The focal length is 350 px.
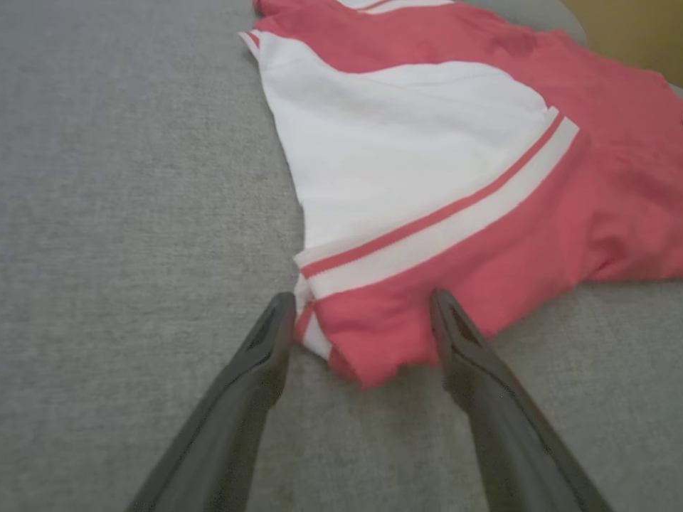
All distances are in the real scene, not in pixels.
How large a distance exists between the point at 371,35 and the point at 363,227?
5.32 inches

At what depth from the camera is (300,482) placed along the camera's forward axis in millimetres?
87

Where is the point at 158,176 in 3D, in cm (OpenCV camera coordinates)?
(-6.3, -2.7, 12.4)

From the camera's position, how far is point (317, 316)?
105 mm

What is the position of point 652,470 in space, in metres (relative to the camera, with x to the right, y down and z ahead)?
(0.111, 0.077, 0.110)

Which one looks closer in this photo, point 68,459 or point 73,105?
point 68,459

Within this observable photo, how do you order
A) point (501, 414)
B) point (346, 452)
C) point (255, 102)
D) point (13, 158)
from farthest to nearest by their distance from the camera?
1. point (255, 102)
2. point (13, 158)
3. point (346, 452)
4. point (501, 414)

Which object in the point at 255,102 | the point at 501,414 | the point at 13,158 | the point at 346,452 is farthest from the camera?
the point at 255,102

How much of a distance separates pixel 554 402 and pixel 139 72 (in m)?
0.21

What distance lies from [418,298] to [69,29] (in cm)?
19.6

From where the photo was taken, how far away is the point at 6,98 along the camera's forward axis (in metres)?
0.13

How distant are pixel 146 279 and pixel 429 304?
8.6 cm

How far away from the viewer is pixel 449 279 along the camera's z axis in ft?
0.37

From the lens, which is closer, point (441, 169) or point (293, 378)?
point (293, 378)

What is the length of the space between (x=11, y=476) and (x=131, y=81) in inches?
5.61

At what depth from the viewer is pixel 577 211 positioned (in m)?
0.14

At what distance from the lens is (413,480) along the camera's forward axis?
9.2 cm

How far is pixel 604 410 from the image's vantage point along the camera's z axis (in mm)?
115

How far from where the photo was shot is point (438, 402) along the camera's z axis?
0.341ft

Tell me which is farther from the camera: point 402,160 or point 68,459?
point 402,160

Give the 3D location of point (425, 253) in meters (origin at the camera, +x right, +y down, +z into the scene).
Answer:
(0.027, -0.001, 0.113)

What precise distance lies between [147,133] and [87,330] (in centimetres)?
7.7

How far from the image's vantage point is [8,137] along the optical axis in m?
0.12
